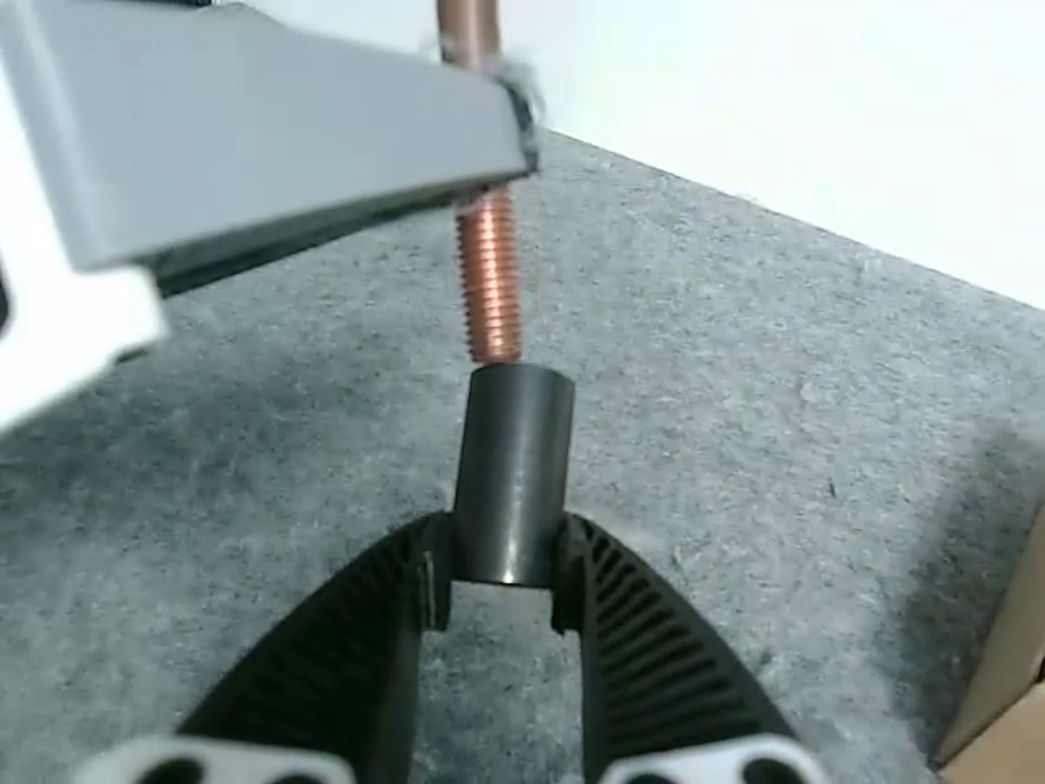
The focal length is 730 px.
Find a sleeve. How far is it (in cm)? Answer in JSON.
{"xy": [511, 466], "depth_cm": 12.3}
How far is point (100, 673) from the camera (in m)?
0.196
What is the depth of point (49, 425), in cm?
26.3
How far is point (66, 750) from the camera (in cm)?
18.0
